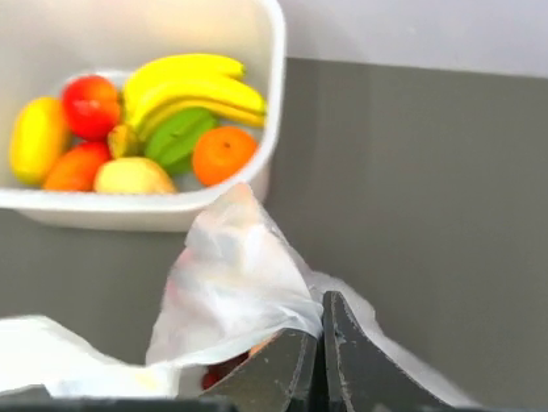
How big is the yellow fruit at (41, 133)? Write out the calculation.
Actual span ≈ 9.6 cm
Endpoints: (13, 172), (61, 106)
Span in pixels = √((61 − 13)² + (172 − 106)²) = 82 px
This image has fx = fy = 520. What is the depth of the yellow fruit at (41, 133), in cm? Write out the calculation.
Distance from the camera = focal length × actual span ÷ span in pixels = 520 × 9.6 ÷ 82 = 60.9 cm
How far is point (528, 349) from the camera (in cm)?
56.0
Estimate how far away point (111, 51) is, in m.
0.643
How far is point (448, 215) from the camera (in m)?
0.616
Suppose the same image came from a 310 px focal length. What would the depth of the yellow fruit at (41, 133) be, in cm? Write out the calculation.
Distance from the camera = focal length × actual span ÷ span in pixels = 310 × 9.6 ÷ 82 = 36.3 cm
